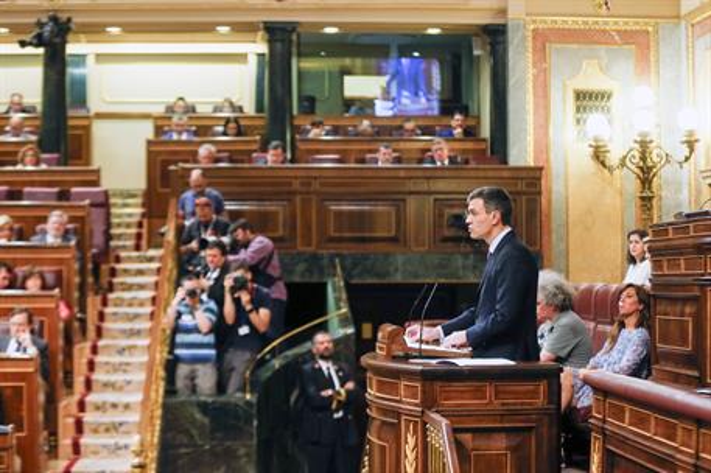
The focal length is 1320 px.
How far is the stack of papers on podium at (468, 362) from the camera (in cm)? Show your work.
Endpoints: (409, 362), (516, 362)
Physical span ≈ 38.4 cm
Span in pixels = 516 - 409 = 107 px
Distance = focal length × physical span / span in pixels = 1320 × 38.4 / 107 = 473.7 cm
